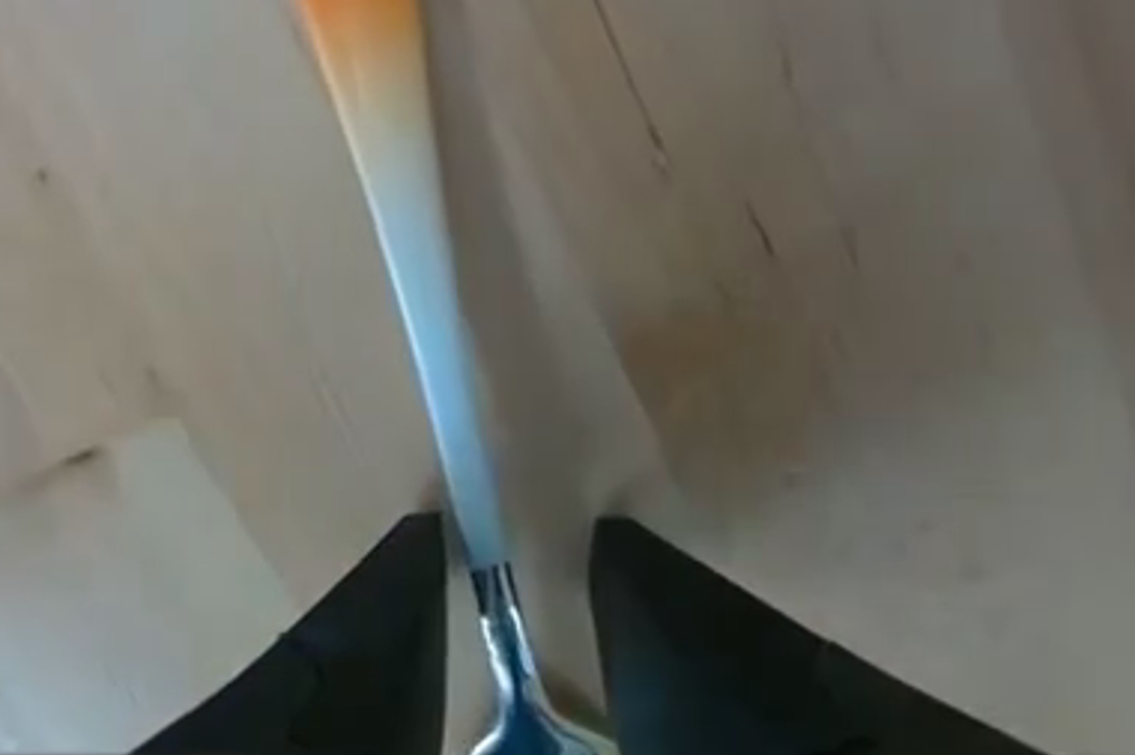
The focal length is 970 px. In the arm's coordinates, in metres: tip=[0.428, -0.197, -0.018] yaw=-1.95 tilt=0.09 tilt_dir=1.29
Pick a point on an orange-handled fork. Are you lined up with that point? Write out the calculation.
Orange-handled fork: pixel (404, 237)
Going straight down, the gripper lands at: (525, 559)
Offset right in the image ≈ -0.011 m
Offset up in the image ≈ 0.041 m
Image right, in the arm's axes = (cos(yaw), sin(yaw)) = (cos(-1.95), sin(-1.95)) = (-0.370, -0.929)
Image up, in the arm's axes = (-sin(yaw), cos(yaw)) = (0.929, -0.370)
Move = offset right × image right + offset up × image up = -0.011 × (-0.370, -0.929) + 0.041 × (0.929, -0.370) = (0.042, -0.005) m
Goal = tip + move = (0.428, -0.197) + (0.042, -0.005) = (0.470, -0.202) m
Distance to move = √(0.042² + (-0.005)²) = 0.042 m
Lined up (within 0.02 m)? 0.042 ≥ 0.02, so no
